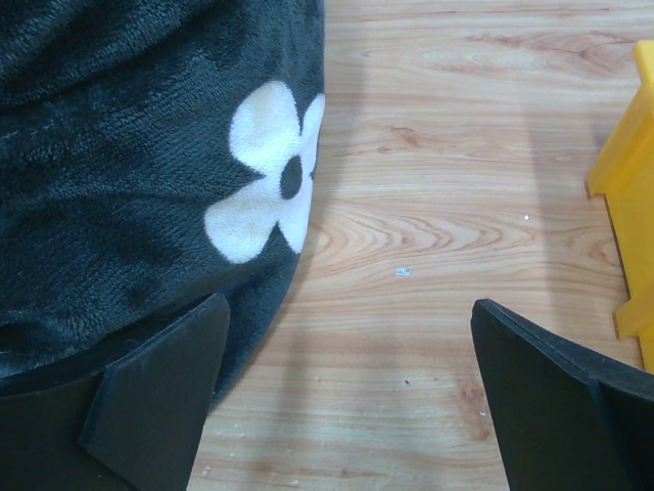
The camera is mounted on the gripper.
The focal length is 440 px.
Q1. What depth would a depth sensor at the camera report for the spot at (x=486, y=363)?
A1. Roughly 13.1 cm.

Q2. What depth would a depth sensor at the camera report for the spot at (x=442, y=304)?
A2. Roughly 23.5 cm.

Q3. What depth would a depth sensor at the camera report for the spot at (x=227, y=183)?
A3. Roughly 17.7 cm.

Q4. What depth would a depth sensor at the camera report for the spot at (x=649, y=295)?
A4. Roughly 18.5 cm.

